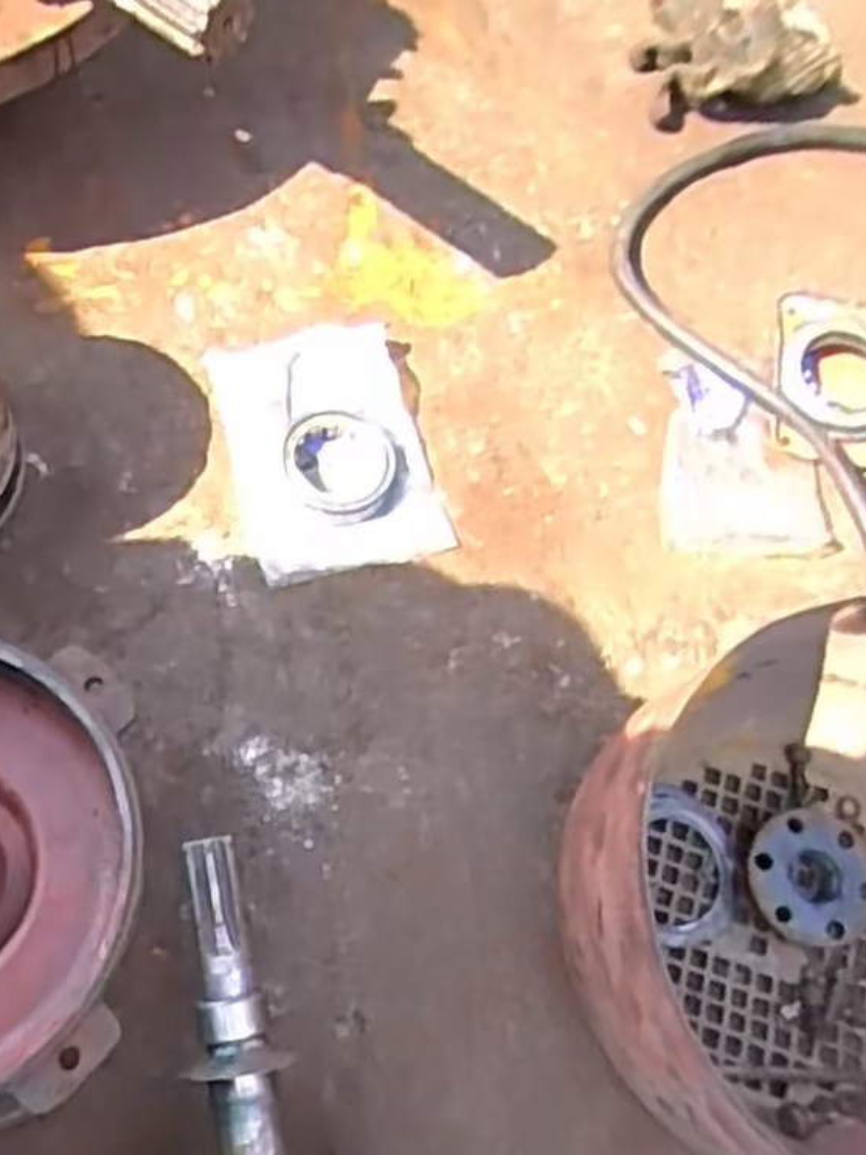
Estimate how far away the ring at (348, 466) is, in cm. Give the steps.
Edges: (283, 466), (399, 466)
True size ≈ 5.8 cm
Size in pixels = 399 − 283 = 116 px
Focal length ≈ 1100 px
Depth = focal length × true size / size in pixels = 1100 × 5.8 / 116 = 55.0 cm
